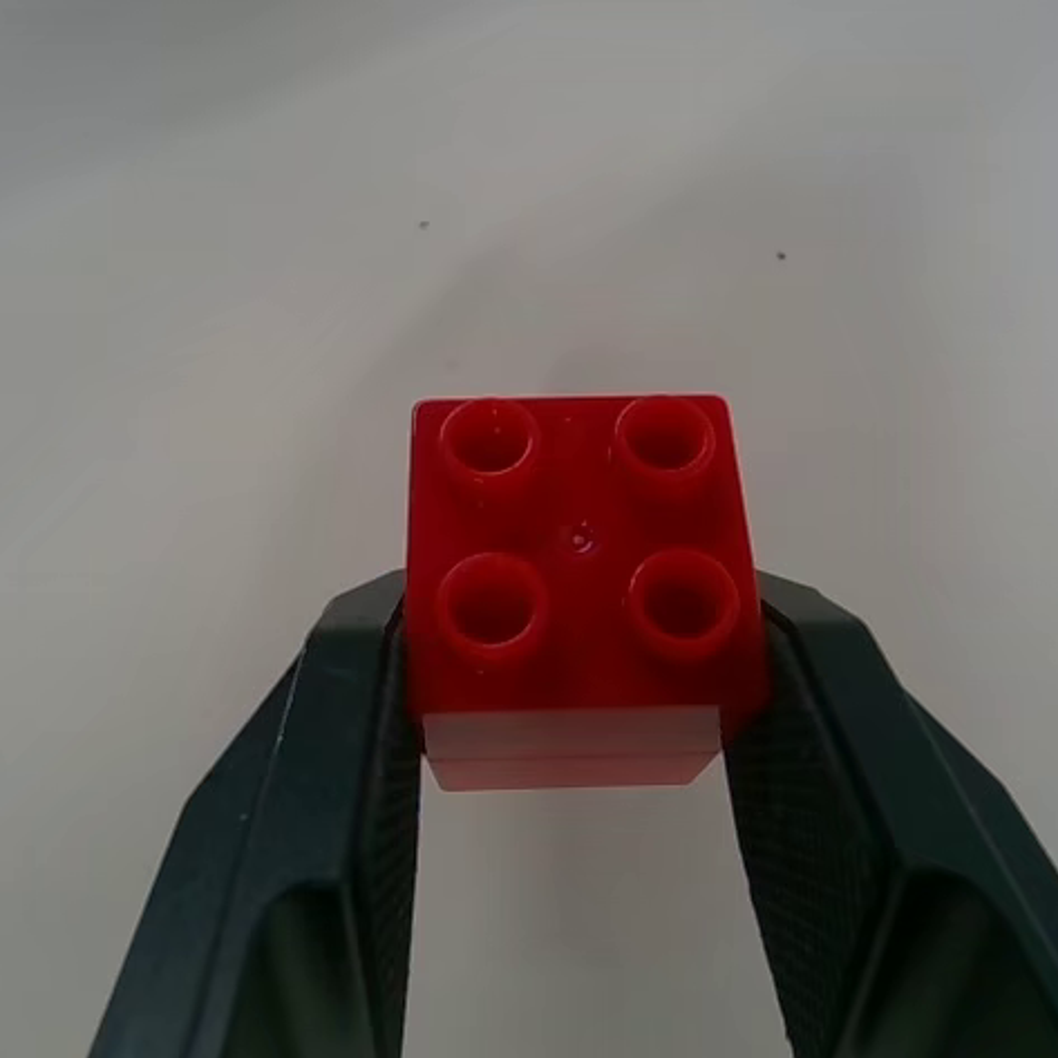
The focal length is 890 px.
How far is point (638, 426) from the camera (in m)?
0.08
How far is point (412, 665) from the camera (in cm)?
7.7
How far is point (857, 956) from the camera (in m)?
0.06
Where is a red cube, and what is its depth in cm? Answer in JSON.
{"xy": [584, 631], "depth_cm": 7.8}
